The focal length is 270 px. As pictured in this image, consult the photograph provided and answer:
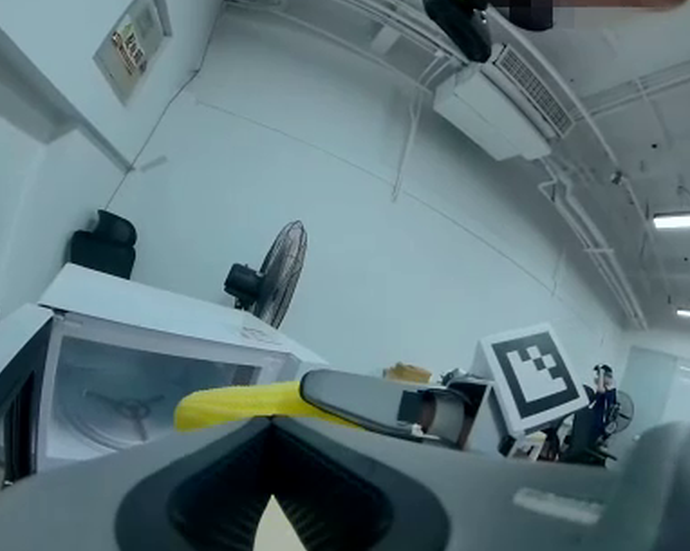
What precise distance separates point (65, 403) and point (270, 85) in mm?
2167

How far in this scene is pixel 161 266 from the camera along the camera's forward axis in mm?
1460

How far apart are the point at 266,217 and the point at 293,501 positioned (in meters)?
1.80

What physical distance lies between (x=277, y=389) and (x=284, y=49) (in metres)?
2.41

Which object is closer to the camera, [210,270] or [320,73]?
[210,270]

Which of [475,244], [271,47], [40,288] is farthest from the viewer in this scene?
[475,244]

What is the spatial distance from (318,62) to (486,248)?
2.15 meters

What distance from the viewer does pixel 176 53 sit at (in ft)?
3.84

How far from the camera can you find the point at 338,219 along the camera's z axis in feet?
6.43

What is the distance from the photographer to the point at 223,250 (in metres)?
1.63

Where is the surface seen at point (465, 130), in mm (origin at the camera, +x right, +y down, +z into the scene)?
(1082, -1223, 2262)

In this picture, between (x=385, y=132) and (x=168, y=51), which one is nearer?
(x=168, y=51)

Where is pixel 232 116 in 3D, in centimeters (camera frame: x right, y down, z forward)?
(-71.2, -111.5, 161.8)

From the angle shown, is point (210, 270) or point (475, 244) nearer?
point (210, 270)

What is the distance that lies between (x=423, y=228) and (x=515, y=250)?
1251 millimetres

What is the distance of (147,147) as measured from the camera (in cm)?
134.8

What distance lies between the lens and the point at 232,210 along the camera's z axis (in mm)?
1644

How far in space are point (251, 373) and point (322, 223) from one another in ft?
5.25

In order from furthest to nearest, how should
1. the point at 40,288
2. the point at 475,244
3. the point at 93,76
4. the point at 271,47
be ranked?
1. the point at 475,244
2. the point at 271,47
3. the point at 40,288
4. the point at 93,76

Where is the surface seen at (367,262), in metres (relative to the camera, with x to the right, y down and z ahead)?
(0.168, -0.093, 2.070)

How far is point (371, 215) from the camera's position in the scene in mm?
2070

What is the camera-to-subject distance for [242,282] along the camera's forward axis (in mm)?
1223

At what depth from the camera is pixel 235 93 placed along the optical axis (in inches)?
63.75
